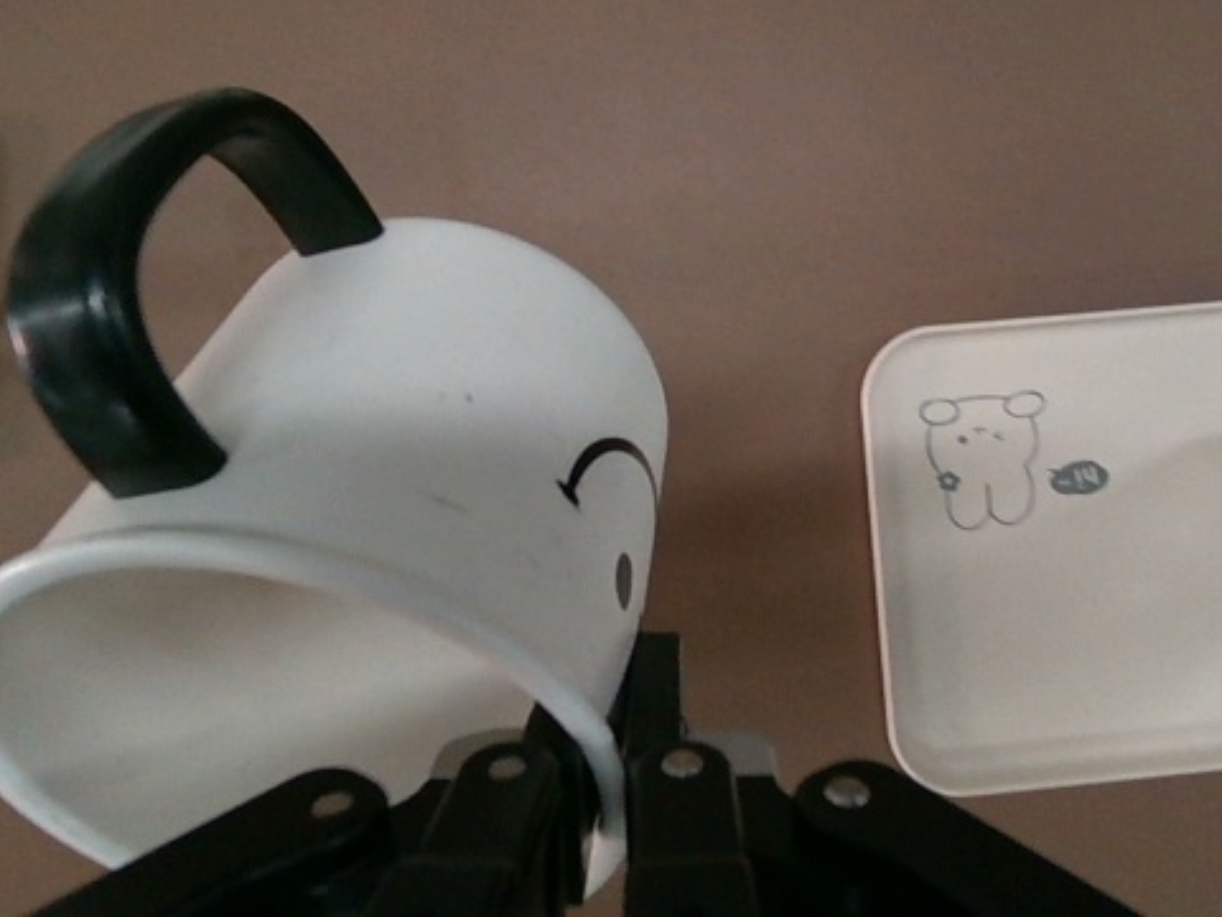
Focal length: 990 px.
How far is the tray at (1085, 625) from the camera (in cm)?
46.8
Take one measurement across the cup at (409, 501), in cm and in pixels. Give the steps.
True size ≈ 8.2 cm
Edge pixels: (87, 468), (651, 527)
Size in pixels = √((651 - 87)² + (527 - 468)²) = 567 px
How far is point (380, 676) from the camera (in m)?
0.20
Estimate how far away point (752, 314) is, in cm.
46.4
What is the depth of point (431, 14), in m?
0.46
